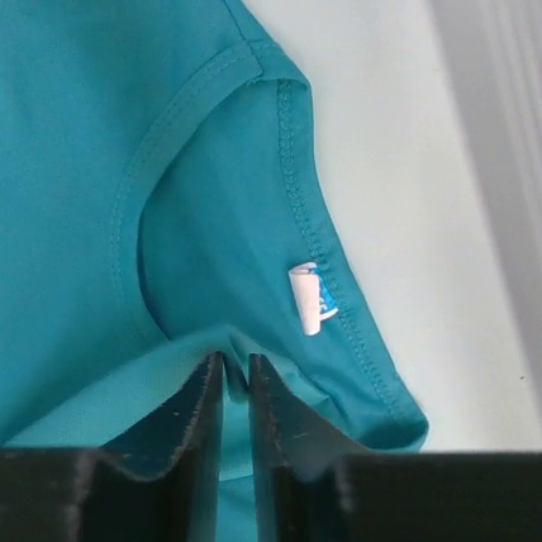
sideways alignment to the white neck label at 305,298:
2.9 centimetres right
